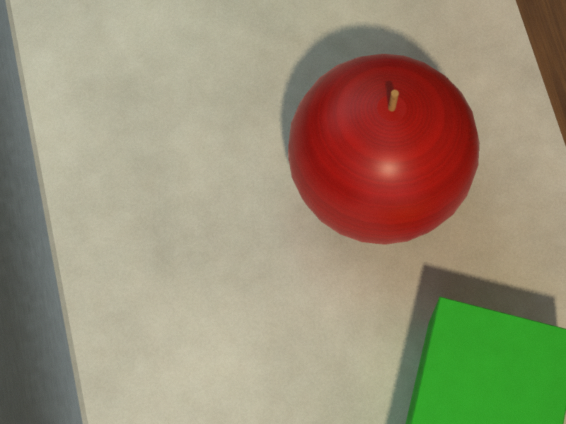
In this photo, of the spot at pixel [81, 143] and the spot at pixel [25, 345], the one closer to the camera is the spot at pixel [81, 143].
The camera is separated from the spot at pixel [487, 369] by 0.398 meters.
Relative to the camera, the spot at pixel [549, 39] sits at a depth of 0.459 meters.
